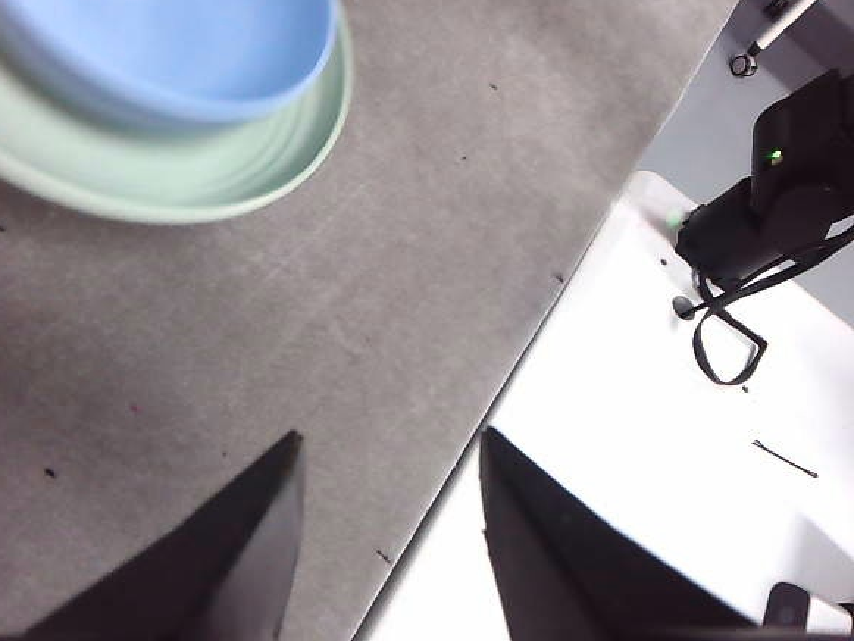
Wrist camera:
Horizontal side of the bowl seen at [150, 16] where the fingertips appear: right
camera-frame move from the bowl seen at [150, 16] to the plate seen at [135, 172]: 0.003m left, 0.080m down and 0.013m back
